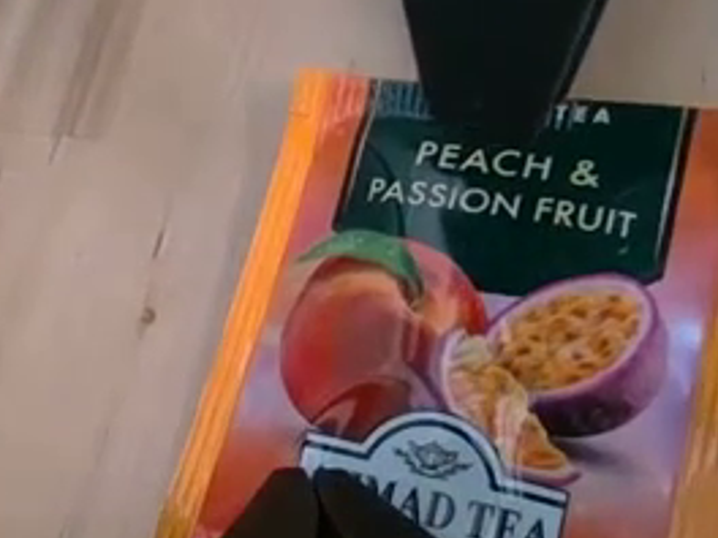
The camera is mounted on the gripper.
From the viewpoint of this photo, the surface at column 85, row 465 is 9.9 centimetres away.
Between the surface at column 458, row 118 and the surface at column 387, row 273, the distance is 2.1 centimetres.
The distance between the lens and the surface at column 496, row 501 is 10.0 centimetres.
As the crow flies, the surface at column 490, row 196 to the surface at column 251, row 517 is 5.2 centimetres.
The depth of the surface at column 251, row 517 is 8.6 centimetres.
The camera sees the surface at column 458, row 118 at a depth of 11.5 centimetres.
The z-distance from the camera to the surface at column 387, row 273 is 11.3 centimetres.
